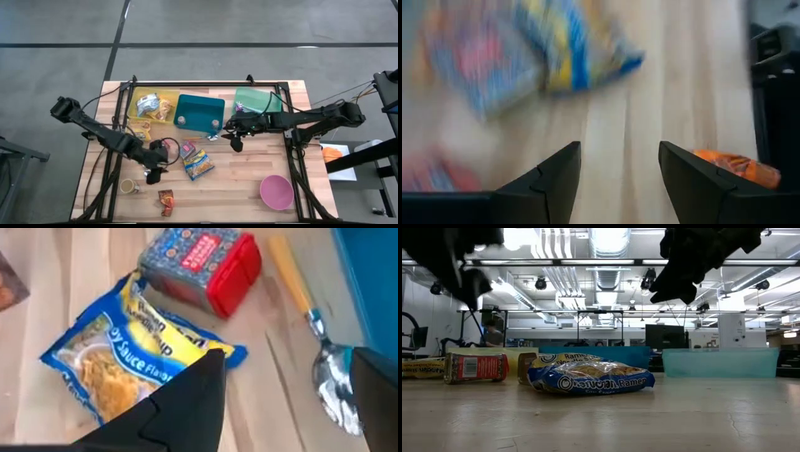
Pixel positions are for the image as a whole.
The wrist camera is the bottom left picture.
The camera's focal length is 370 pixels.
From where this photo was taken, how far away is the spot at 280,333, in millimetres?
From where the picture was taken, the spot at 280,333 is about 291 millimetres away.
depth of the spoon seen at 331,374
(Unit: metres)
From the viewpoint of this photo, the spoon seen at 331,374 is 0.256 metres away.
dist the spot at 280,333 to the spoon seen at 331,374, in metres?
Measured point to point, the spot at 280,333 and the spoon seen at 331,374 are 0.055 metres apart.
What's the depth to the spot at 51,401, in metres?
The spot at 51,401 is at a depth of 0.340 metres.
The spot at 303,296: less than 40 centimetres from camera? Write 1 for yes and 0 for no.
1
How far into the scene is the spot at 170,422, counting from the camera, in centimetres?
The estimated depth of the spot at 170,422 from the camera is 6.8 centimetres.
